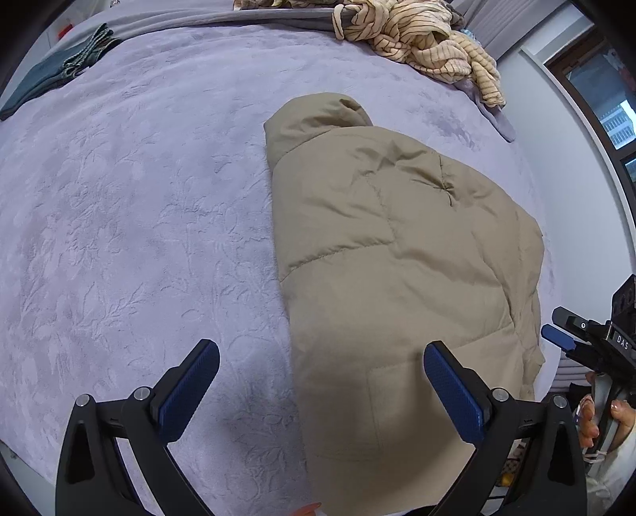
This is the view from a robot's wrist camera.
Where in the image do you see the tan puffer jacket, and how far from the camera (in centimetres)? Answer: <397, 258>, 14.6 centimetres
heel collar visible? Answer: Nope
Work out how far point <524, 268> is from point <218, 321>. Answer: 29.0 centimetres
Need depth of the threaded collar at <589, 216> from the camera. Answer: The camera can't see the threaded collar from here.
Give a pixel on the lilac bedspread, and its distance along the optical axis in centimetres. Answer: <118, 218>, 20.4 centimetres
